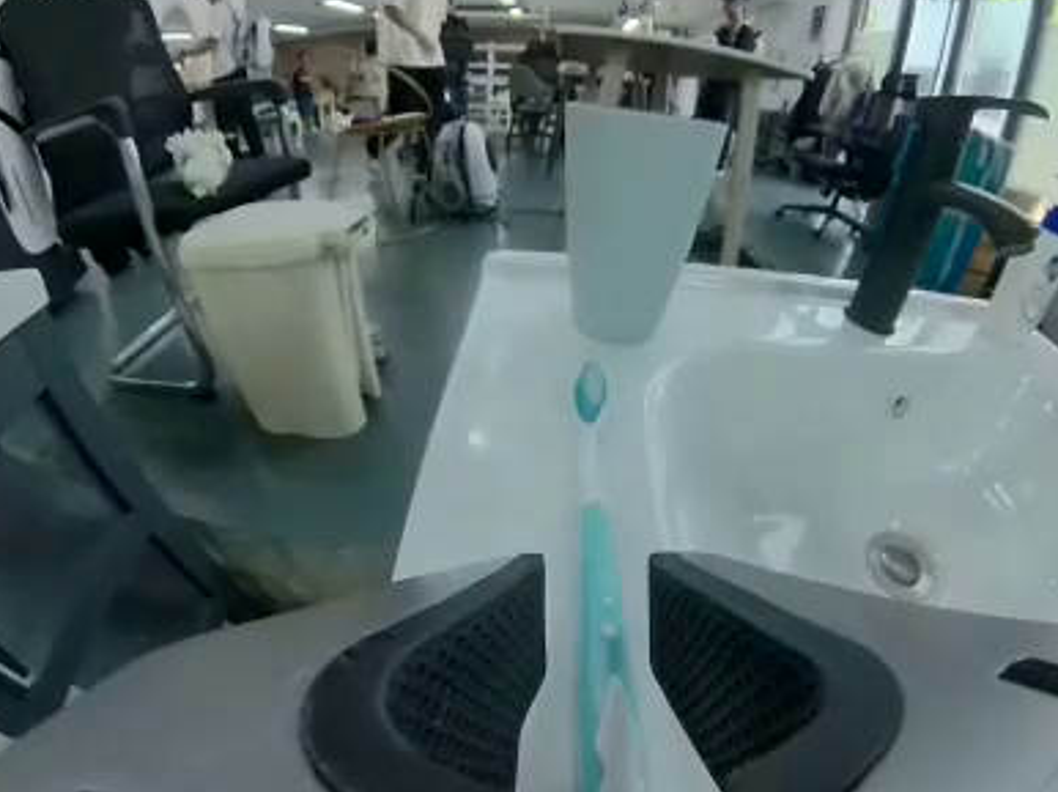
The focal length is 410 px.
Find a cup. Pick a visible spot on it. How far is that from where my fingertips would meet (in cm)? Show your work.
Where the fingertips would meet: pixel (615, 545), depth ≈ 11.0 cm
Cup: pixel (637, 168), depth ≈ 17.3 cm
Ahead = object depth - fingertip depth = 17.3 - 11.0 = 6.3 cm
Right of the fingertips ≈ 1.4 cm
Down from the fingertips ≈ -13.6 cm
Total distance = √(ahead² + right² + down²) = √(6.3² + 1.4² + (-13.6)²) = 15.1 cm
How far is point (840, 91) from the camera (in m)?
3.30
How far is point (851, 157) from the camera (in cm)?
219.0
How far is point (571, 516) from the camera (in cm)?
15.3
